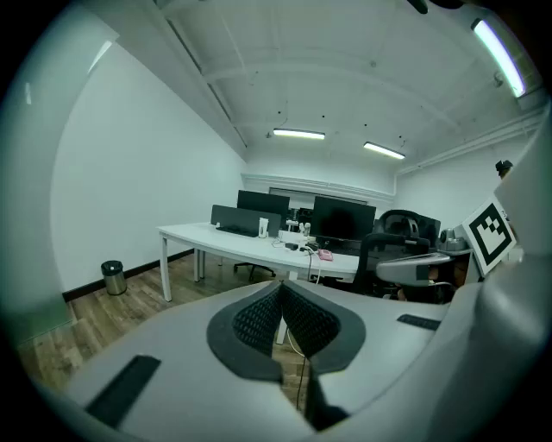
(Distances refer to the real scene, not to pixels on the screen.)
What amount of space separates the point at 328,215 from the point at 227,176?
279.0 cm

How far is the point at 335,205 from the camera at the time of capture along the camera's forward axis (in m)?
1.102

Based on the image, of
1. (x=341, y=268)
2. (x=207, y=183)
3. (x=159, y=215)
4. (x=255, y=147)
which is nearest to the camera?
(x=341, y=268)

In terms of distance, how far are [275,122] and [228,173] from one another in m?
1.750

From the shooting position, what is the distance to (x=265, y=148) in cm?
397.1

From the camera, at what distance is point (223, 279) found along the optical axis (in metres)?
1.634

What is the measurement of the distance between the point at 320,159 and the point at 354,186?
1337 millimetres

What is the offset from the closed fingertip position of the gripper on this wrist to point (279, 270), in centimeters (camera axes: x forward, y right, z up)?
(204.6, 2.9, -84.2)

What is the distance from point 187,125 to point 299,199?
3.762 m

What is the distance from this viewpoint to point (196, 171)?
201.5 cm

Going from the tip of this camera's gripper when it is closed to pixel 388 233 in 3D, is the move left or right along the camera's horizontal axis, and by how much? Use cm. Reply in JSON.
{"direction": "right", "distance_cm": 63.3}

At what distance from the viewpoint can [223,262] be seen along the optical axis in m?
2.168

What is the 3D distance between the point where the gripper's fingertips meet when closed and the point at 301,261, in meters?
0.718

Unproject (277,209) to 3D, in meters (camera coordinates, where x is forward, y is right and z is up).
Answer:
(1.469, 0.005, 0.107)

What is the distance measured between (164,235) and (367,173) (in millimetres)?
4940

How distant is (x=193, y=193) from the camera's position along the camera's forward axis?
2054 mm

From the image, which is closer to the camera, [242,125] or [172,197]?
[172,197]

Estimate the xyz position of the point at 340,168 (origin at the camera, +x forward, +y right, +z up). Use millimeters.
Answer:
(3673, 1968, 1556)

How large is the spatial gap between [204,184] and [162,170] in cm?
96.2

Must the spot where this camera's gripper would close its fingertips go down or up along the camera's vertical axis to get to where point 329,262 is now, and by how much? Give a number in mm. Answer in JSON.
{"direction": "down", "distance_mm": 237}

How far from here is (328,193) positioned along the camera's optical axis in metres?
3.852

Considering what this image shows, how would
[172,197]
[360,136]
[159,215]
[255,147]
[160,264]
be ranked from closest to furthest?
[160,264]
[159,215]
[172,197]
[360,136]
[255,147]

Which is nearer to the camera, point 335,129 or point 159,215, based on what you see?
point 159,215

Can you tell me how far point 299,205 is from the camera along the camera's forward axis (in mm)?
4504

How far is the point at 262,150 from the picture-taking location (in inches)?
157.05

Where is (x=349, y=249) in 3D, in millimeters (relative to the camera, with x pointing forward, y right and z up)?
(1096, 673, -288)

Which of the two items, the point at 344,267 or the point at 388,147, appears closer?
the point at 344,267
